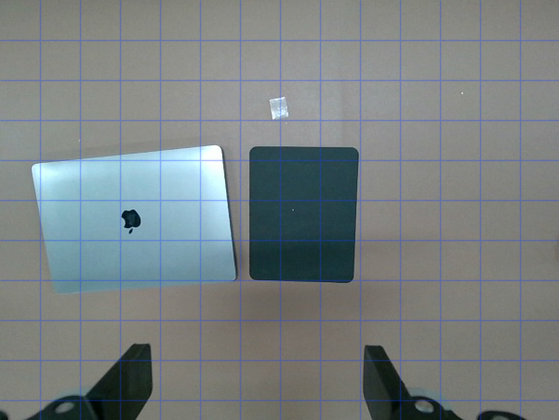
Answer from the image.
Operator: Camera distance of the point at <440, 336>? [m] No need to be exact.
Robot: 0.57 metres
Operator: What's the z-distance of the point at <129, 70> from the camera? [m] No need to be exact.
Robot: 0.55 metres
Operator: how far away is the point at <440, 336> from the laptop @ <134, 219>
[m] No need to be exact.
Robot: 0.52 metres
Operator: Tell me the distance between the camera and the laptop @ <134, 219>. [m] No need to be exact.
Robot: 0.56 metres
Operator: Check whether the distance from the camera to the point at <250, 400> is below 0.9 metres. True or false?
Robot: true
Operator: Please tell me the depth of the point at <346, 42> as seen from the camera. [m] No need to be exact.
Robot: 0.52 metres
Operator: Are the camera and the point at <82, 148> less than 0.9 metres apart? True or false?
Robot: true
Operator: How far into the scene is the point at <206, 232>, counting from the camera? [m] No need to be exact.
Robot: 0.56 metres
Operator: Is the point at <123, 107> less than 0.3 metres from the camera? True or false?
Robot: false
